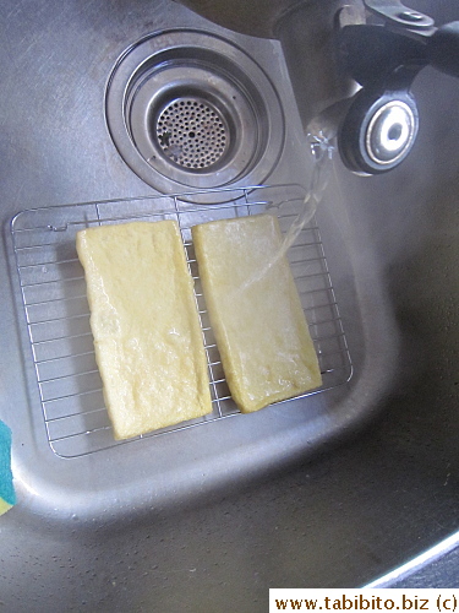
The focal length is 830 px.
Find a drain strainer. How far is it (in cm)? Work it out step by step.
Location: (194, 113)
Edges: (111, 74), (280, 153)
Size in the image = √((280 − 111)² + (153 − 74)²) = 187 px
True size ≈ 14.3 cm
Depth = focal length × true size / size in the image = 830 × 14.3 / 187 = 63.5 cm
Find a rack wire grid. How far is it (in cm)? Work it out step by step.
Location: (72, 308)
Edges: (28, 332), (324, 261)
Size in the image = √((324 − 28)² + (332 − 261)²) = 304 px
True size ≈ 21.6 cm
Depth = focal length × true size / size in the image = 830 × 21.6 / 304 = 59.0 cm
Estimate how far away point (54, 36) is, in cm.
60.3
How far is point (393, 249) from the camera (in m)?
0.630
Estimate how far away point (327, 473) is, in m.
0.597
